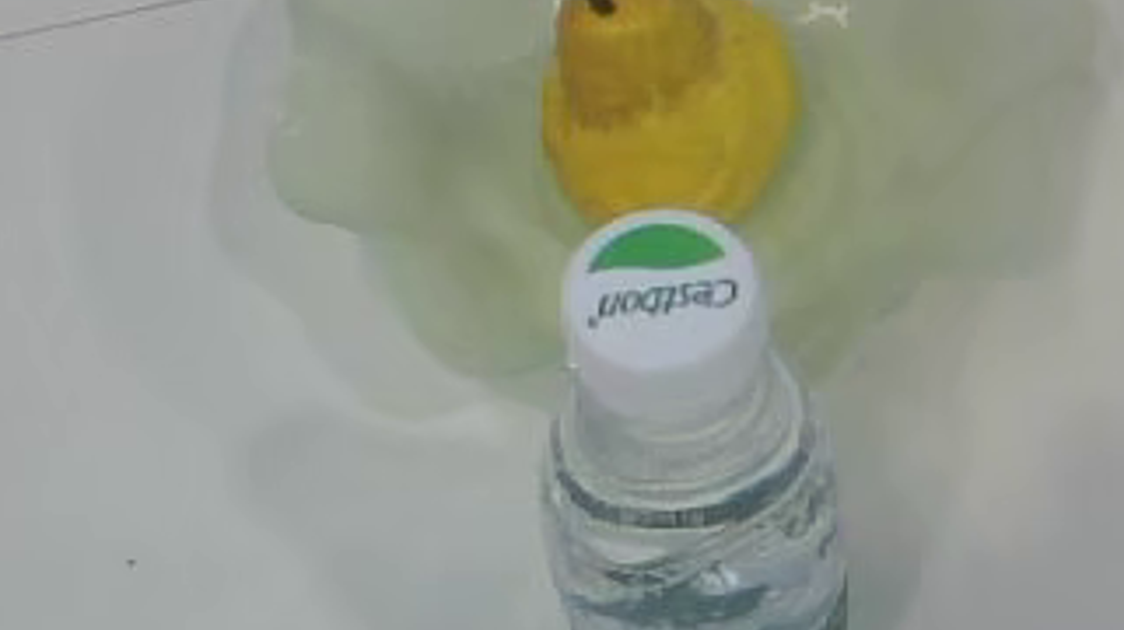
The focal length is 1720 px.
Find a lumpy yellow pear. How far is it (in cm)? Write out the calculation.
Location: (674, 103)
Endpoints: (544, 92), (796, 92)
Apparent size = 796 − 544 = 252 px
Real size ≈ 6.7 cm
Distance = focal length × real size / apparent size = 1720 × 6.7 / 252 = 45.7 cm
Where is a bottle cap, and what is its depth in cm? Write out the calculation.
Location: (663, 313)
Endpoints: (667, 211), (667, 418)
Apparent size = 418 − 211 = 207 px
Real size ≈ 3.3 cm
Distance = focal length × real size / apparent size = 1720 × 3.3 / 207 = 27.4 cm
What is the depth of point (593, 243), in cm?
26.9
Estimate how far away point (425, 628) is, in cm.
42.6
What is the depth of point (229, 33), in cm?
53.1
